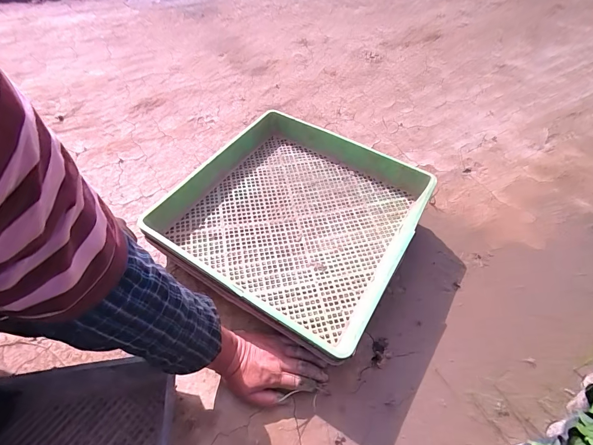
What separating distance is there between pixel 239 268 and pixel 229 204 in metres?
0.158

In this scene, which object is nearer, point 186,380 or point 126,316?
point 126,316

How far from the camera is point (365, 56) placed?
1245 millimetres

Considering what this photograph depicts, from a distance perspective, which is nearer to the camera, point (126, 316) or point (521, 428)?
point (126, 316)

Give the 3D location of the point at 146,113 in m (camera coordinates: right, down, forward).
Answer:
(-0.449, -0.327, 0.957)

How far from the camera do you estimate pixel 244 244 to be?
0.618 meters

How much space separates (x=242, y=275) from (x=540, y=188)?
803 mm

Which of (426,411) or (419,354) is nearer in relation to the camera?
(426,411)

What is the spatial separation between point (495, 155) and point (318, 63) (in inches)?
27.72

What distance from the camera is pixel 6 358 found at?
50.9cm

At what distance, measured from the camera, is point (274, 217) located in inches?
26.26

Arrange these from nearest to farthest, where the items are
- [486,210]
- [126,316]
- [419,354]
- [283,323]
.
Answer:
[126,316], [283,323], [419,354], [486,210]

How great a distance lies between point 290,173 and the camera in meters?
0.738

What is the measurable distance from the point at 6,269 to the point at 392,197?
635mm

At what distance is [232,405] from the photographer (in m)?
0.486

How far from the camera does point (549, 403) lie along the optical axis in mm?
518

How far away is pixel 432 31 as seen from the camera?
141.5 cm

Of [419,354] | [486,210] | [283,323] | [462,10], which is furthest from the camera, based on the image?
[462,10]

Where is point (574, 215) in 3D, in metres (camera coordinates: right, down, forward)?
(0.681, -0.017, 0.786)

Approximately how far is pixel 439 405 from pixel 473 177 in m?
0.583

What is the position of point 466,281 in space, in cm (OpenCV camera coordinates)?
(34.7, 12.0, 65.2)

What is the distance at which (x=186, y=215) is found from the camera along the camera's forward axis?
0.643 meters

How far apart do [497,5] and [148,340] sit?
2197mm
